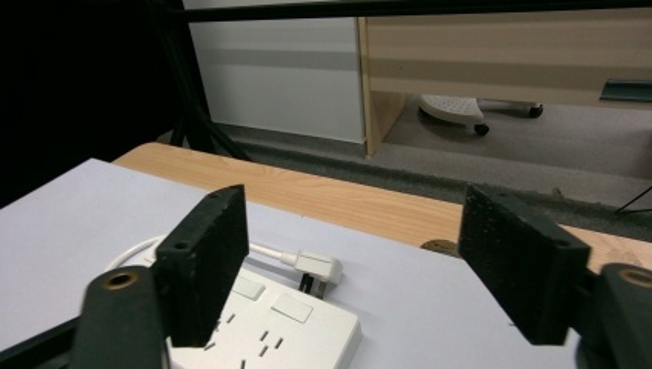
Q: Compared to point (317, 216), how much farther from the lens is point (635, 42) (inches)? Answer in JSON.
A: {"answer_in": 22.9}
Q: Checking: how far is point (588, 179) from point (335, 26) (inches)? Answer in JSON.
A: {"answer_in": 45.3}
Q: Range to point (554, 212) (inches)? Answer in JSON.
A: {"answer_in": 46.3}
Q: Which one is closer to the lens, point (335, 26) or point (332, 209), in this image? Answer in JSON.
A: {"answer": "point (332, 209)"}
Q: Answer this for the image: point (588, 179) closer to the camera than point (628, 51)? Answer in JSON.
A: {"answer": false}
Q: Find the distance between point (628, 51) and point (635, 42). Measure in inches. Answer in JSON.
A: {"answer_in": 1.0}
Q: Point (554, 212) from point (332, 209), distance (inches)? Answer in JSON.
A: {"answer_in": 43.9}
